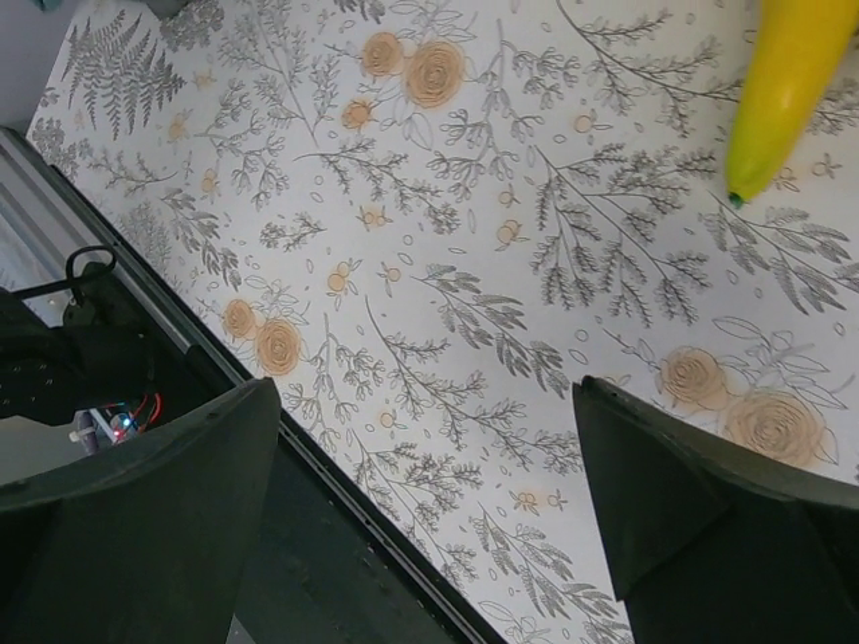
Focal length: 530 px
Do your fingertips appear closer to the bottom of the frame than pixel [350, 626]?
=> No
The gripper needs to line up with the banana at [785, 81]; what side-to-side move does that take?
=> Right by 12.5 cm
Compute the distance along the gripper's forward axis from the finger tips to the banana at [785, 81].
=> Around 10.0 cm
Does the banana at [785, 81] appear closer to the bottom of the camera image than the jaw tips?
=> No
